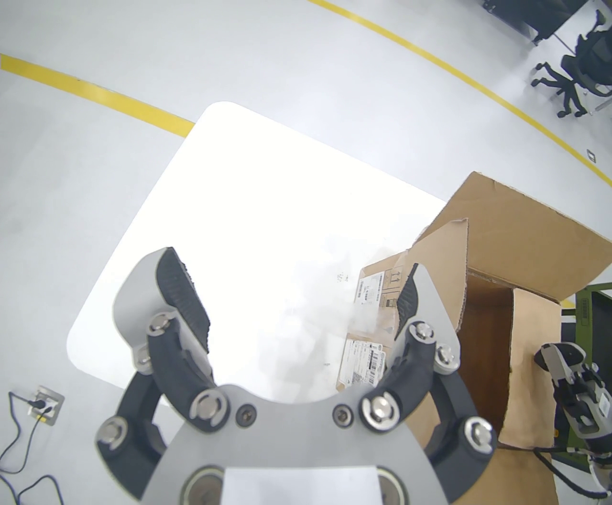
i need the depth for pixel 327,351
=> 426 millimetres.
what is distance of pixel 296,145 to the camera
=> 511 millimetres.
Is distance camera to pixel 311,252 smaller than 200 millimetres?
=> No.
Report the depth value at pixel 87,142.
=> 1010 millimetres.
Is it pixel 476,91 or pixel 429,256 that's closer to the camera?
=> Pixel 429,256.
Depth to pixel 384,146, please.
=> 1349 millimetres.
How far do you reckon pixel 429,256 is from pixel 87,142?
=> 1475 millimetres.
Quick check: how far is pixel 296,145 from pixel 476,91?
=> 2102 millimetres.
